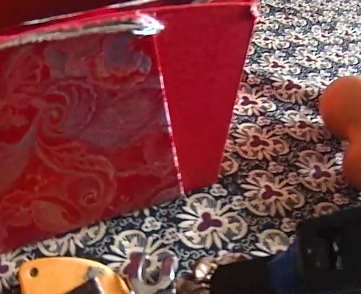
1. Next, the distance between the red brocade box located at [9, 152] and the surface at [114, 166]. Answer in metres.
0.055
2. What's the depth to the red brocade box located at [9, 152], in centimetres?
14.0
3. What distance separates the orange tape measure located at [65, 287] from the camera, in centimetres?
15.6
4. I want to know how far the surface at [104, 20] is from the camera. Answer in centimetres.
11.8
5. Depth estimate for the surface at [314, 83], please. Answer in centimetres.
32.7
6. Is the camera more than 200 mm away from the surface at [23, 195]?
no
